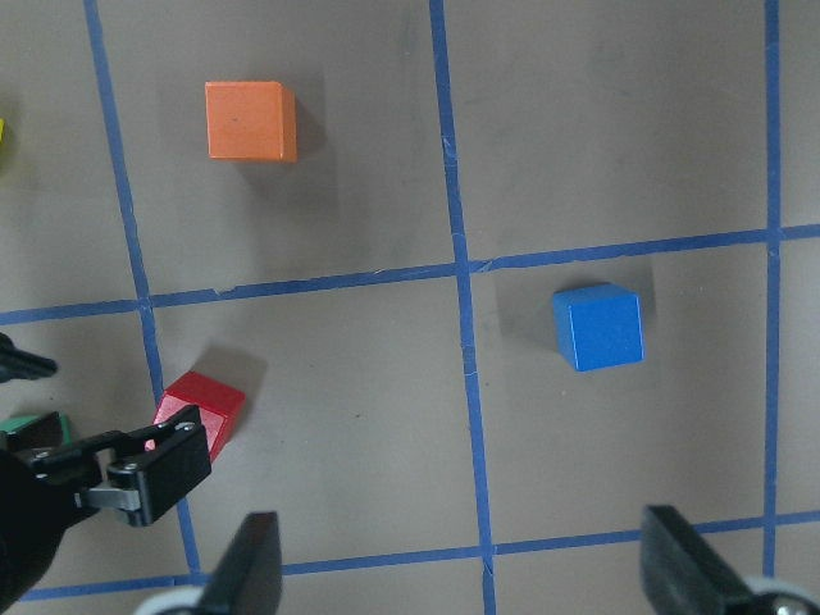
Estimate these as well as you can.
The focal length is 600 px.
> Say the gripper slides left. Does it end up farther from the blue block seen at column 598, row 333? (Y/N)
Y
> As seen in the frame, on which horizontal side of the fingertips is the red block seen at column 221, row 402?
left
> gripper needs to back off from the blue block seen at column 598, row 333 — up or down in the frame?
down
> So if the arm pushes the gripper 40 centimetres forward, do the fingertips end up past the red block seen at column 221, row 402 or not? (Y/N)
Y
